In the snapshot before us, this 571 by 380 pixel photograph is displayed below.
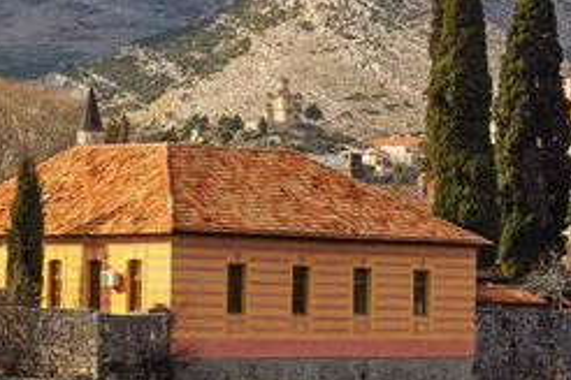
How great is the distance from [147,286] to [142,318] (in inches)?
63.1

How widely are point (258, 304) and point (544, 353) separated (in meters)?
11.1

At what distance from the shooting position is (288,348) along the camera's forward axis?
45903 millimetres

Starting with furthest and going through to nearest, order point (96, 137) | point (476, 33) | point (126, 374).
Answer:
1. point (96, 137)
2. point (476, 33)
3. point (126, 374)

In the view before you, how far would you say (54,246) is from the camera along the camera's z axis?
48491 millimetres

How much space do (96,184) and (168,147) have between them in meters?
2.75

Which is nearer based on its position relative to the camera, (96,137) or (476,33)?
(476,33)

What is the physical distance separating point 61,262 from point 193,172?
15.5 feet

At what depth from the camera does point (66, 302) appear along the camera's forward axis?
47962mm

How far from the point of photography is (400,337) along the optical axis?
4810cm

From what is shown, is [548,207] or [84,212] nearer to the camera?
[84,212]

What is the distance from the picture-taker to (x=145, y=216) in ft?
149

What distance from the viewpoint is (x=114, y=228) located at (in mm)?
45745

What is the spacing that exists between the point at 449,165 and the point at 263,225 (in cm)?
1164

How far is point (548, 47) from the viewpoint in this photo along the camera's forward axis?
6002cm

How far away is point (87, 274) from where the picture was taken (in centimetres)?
4736

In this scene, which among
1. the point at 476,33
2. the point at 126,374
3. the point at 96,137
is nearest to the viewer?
the point at 126,374

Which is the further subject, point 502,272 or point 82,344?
point 502,272

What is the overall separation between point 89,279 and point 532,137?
62.9ft

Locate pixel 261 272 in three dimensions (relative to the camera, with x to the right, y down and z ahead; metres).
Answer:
(-0.66, 2.22, 45.46)

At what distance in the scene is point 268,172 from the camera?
4892cm

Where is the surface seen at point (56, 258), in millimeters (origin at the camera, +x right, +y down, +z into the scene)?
(-6593, 1975, 48522)

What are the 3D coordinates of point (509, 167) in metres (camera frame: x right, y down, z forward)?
(7.78, -0.76, 58.97)
